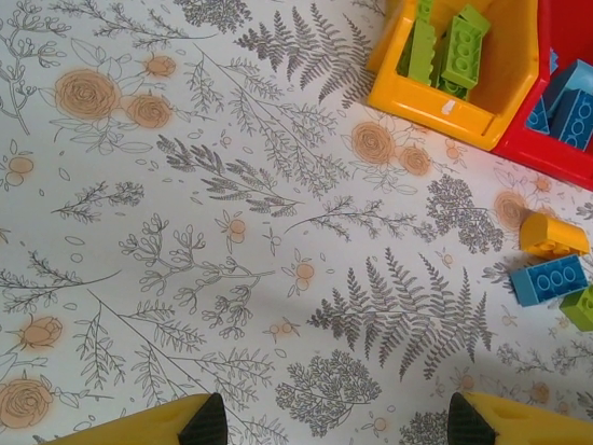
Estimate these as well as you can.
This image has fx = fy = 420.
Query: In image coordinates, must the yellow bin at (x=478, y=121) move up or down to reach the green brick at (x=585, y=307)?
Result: down
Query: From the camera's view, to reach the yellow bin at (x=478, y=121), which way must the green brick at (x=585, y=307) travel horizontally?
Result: left
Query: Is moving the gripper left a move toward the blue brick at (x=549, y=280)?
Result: nope
